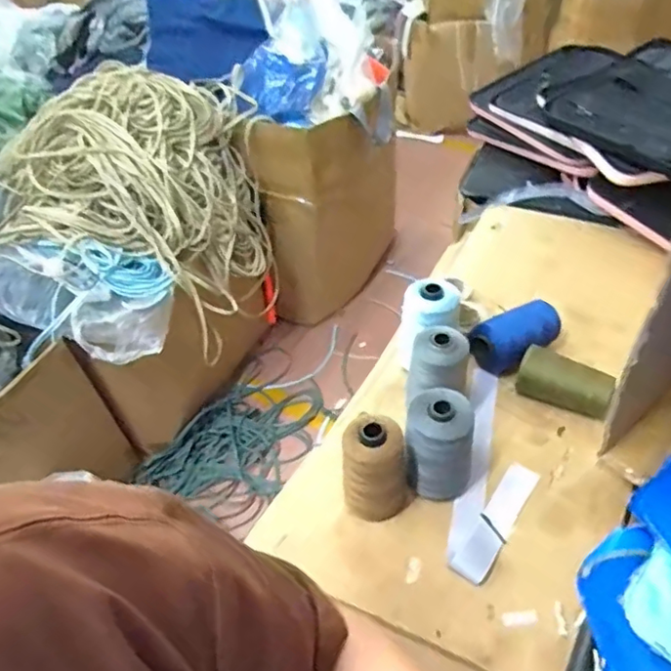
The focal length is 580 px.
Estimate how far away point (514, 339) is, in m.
0.69
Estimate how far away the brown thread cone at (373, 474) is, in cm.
57.1
